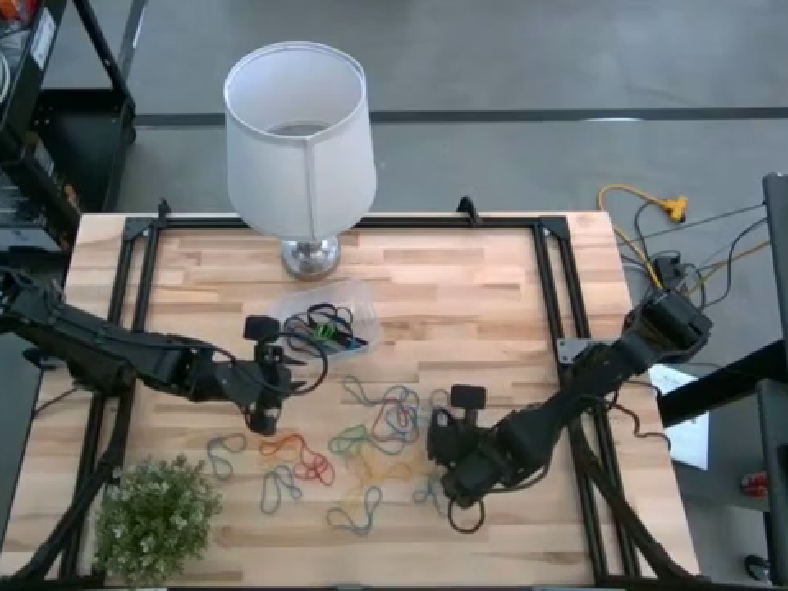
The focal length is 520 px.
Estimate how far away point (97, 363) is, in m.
0.888
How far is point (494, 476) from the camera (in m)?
0.743
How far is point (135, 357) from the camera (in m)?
0.704
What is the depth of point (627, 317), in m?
0.690
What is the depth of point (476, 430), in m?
0.818
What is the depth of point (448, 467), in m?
0.811
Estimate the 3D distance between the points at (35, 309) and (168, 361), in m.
0.178
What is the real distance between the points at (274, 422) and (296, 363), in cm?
10.5
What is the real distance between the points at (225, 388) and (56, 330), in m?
0.228
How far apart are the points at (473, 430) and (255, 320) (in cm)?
38.6
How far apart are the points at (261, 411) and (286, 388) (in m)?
0.088
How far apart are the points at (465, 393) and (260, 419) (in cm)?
34.0
